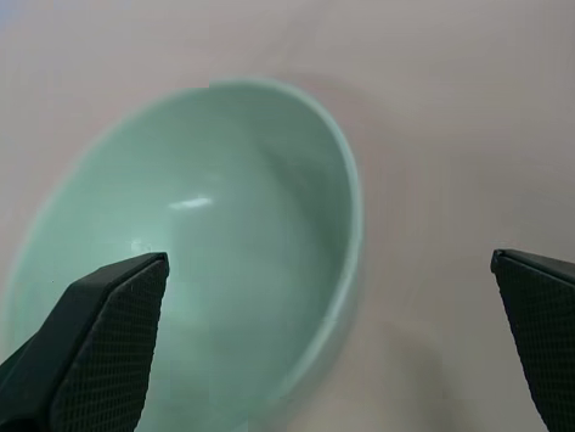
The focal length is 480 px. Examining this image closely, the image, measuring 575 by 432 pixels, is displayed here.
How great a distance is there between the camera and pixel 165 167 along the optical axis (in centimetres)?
22.1

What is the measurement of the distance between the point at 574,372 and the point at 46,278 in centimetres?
19.2

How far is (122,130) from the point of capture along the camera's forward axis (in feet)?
0.698

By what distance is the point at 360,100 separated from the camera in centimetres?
21.0

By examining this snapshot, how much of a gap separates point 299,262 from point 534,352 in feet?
0.339

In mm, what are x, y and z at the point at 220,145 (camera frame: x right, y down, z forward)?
(-29, -31, 209)

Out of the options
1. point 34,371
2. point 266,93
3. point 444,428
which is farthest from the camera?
point 266,93

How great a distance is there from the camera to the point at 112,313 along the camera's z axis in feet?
0.235

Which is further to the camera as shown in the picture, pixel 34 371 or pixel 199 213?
pixel 199 213

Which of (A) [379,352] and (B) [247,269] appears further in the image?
(B) [247,269]

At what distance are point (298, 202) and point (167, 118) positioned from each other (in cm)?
7.1

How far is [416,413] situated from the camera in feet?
0.453

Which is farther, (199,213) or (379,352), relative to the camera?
(199,213)

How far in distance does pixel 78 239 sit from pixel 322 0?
17.8 cm

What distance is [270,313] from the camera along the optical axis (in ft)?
0.580

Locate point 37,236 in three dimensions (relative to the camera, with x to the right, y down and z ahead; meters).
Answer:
(-0.107, 0.009, 0.204)

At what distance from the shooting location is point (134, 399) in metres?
0.079

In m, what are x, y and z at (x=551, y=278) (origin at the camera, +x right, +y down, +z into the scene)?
(0.045, 0.011, 0.081)

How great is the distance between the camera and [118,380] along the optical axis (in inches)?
2.86

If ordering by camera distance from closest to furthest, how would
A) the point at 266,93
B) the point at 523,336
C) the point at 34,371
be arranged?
the point at 34,371
the point at 523,336
the point at 266,93

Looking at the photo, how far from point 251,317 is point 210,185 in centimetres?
6.7

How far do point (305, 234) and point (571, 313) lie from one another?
117 millimetres

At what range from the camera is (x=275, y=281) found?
18.3cm
